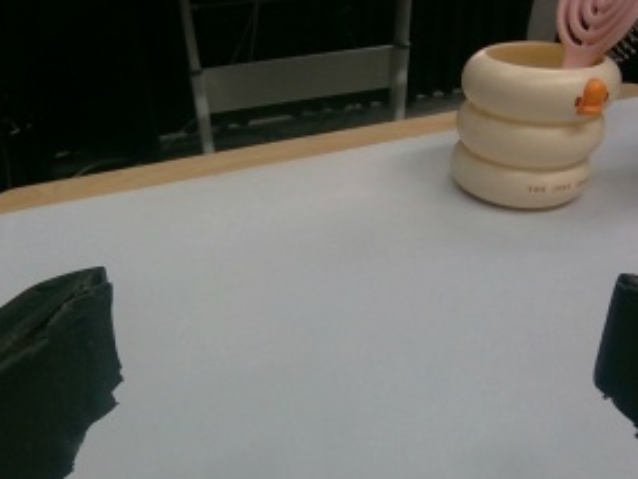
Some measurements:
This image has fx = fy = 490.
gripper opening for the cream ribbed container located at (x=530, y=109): 3.7 inches
